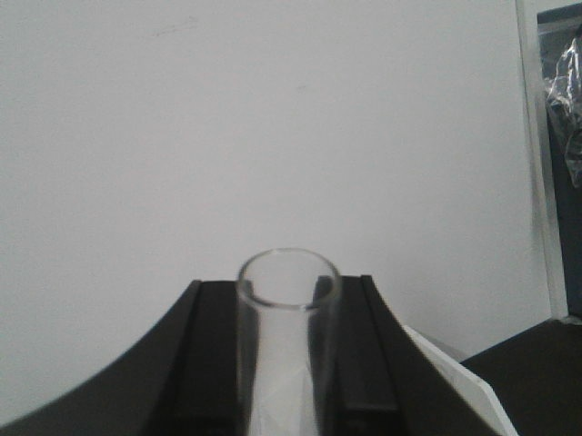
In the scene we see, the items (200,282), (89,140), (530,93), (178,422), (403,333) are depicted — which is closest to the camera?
(178,422)

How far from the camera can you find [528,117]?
0.805 metres

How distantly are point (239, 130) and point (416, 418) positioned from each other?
1.916 feet

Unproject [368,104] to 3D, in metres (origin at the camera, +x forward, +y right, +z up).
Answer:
(0.698, 0.138, 0.143)

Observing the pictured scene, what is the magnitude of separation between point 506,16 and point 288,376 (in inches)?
33.48

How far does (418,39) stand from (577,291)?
0.567 meters

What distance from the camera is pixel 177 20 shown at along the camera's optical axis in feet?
1.953

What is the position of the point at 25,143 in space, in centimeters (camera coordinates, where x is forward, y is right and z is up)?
(54.5, -30.7, 6.4)

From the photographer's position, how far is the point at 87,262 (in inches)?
22.93

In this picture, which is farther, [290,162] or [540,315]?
[540,315]

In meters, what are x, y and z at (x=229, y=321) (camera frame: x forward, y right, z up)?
(0.097, -0.011, -0.027)

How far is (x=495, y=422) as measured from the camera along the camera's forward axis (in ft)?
1.819

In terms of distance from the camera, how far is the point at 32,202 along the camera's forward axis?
0.553m

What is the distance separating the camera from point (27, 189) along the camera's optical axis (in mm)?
550

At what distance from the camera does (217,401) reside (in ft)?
0.248

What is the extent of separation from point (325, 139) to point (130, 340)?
1.302 ft

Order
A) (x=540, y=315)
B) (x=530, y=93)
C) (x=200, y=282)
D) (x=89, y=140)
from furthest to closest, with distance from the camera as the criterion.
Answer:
1. (x=540, y=315)
2. (x=530, y=93)
3. (x=89, y=140)
4. (x=200, y=282)

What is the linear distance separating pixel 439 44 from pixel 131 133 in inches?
19.83

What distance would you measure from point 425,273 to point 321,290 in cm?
72.8

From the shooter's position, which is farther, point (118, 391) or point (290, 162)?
point (290, 162)

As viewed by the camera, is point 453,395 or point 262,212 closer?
point 453,395

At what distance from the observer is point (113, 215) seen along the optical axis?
587 millimetres

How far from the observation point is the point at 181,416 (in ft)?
0.237
